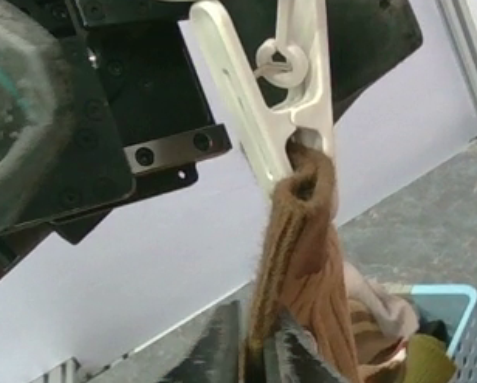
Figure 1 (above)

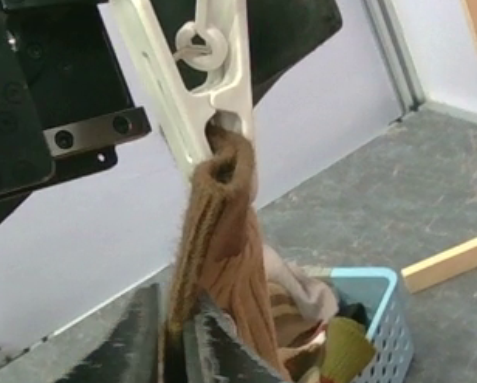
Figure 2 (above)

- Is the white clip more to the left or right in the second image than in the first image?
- Left.
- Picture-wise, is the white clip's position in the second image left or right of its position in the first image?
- Left.
